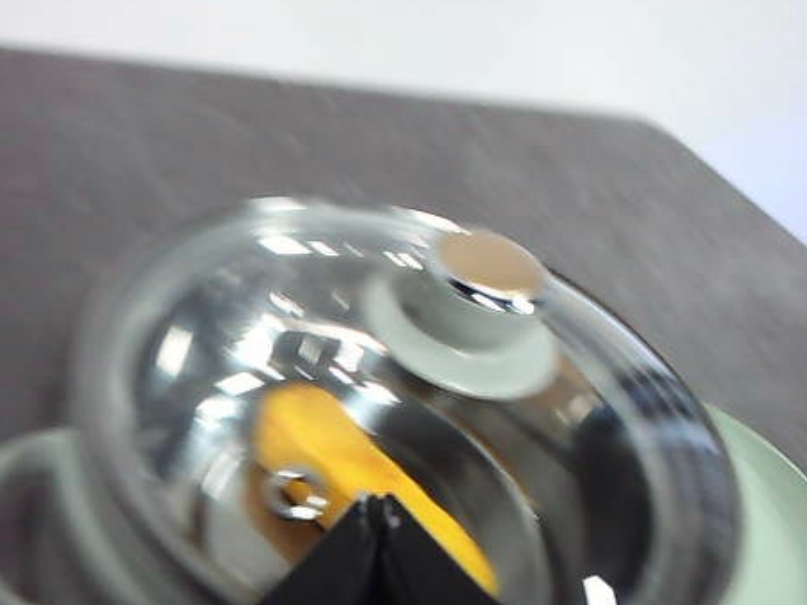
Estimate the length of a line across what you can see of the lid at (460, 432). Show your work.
Actual size ≈ 24.5 cm
Endpoints: (75, 367), (732, 479)
Size in pixels = √((732 − 75)² + (479 − 367)²) = 666 px
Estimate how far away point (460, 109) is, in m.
0.886
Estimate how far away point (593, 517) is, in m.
0.346
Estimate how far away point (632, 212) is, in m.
0.823
